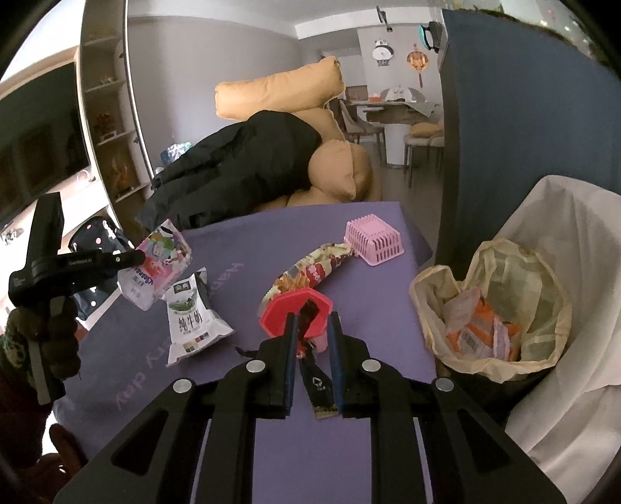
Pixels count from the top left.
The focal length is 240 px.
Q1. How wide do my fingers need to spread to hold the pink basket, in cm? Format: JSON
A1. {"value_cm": 6.9}

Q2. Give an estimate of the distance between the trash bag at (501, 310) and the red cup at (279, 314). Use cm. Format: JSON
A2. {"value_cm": 33.4}

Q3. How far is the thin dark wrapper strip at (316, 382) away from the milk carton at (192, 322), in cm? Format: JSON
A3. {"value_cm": 15.9}

